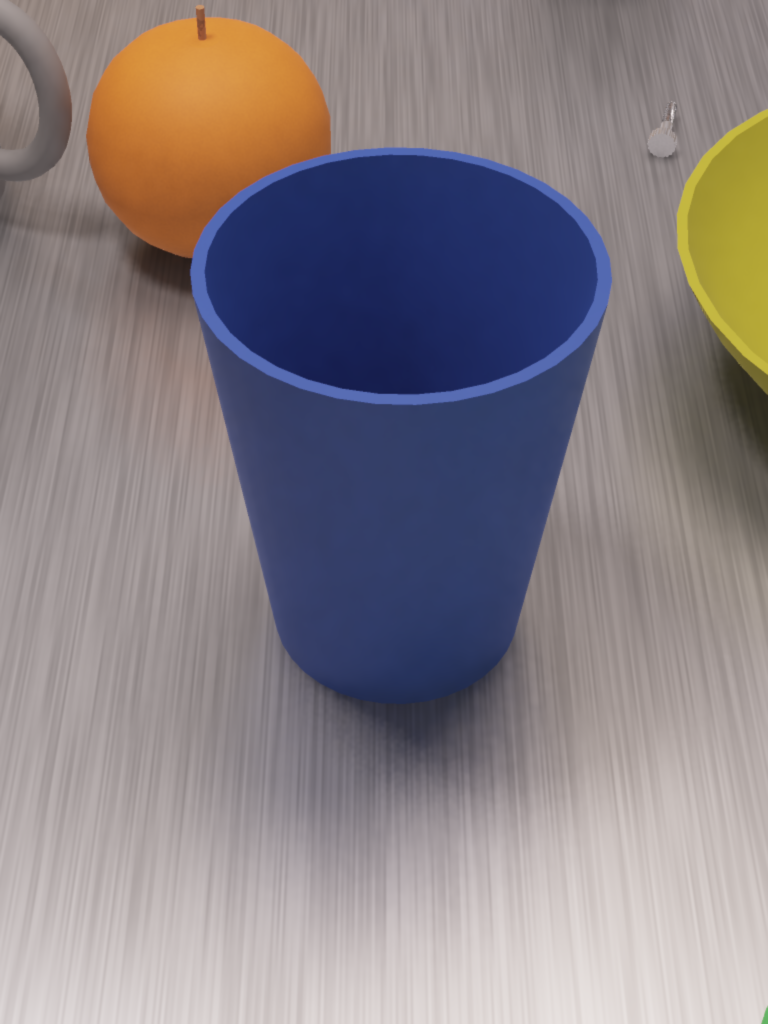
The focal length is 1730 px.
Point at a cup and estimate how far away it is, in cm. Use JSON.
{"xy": [399, 480], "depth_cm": 35.6}
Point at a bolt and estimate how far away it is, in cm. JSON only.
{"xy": [664, 134], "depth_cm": 58.7}
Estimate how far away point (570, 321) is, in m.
0.389
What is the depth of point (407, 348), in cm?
43.1
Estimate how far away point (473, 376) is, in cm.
42.9
